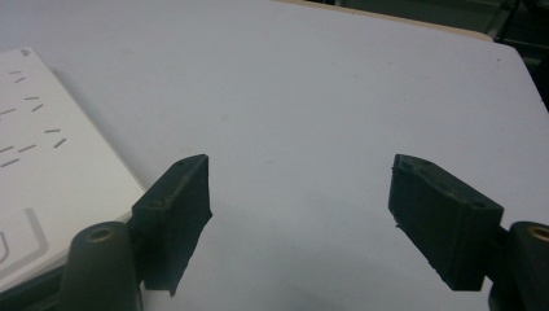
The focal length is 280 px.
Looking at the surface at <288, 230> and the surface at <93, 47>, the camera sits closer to the surface at <288, 230>.
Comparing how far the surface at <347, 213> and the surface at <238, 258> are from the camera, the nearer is the surface at <238, 258>.
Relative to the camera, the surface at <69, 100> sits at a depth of 18.8 cm.
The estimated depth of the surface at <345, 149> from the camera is 20.6 cm.
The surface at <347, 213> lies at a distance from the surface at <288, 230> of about 3.8 cm.
